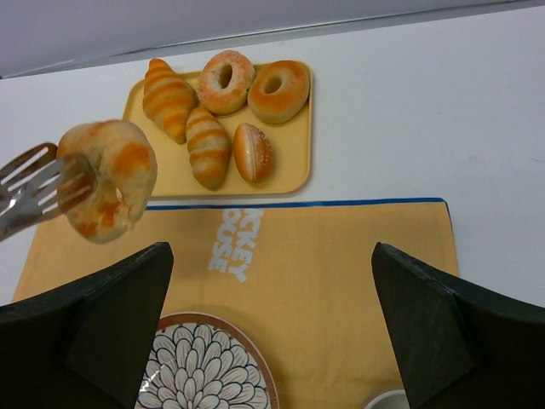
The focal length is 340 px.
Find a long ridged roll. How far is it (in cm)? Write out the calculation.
Position in the image: (169, 101)
Edge pixels: (150, 119), (185, 82)
Size in pixels = √((185 − 150)² + (119 − 82)²) = 51 px
Actual size ≈ 7.6 cm
Depth = focal length × actual size ÷ size in pixels = 340 × 7.6 ÷ 51 = 50.7 cm
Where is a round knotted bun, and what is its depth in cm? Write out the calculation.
Position in the image: (120, 153)
Edge pixels: (101, 122), (119, 237)
Size in pixels = √((119 − 101)² + (237 − 122)²) = 116 px
Actual size ≈ 10.1 cm
Depth = focal length × actual size ÷ size in pixels = 340 × 10.1 ÷ 116 = 29.6 cm
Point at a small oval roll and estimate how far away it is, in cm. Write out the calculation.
Position in the image: (252, 151)
Edge pixels: (252, 124), (252, 182)
Size in pixels = 182 − 124 = 58 px
Actual size ≈ 7.6 cm
Depth = focal length × actual size ÷ size in pixels = 340 × 7.6 ÷ 58 = 44.6 cm
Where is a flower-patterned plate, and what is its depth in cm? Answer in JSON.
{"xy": [205, 365], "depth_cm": 36.9}
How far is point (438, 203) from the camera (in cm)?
38.6
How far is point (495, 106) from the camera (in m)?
0.420
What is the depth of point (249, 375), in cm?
35.0
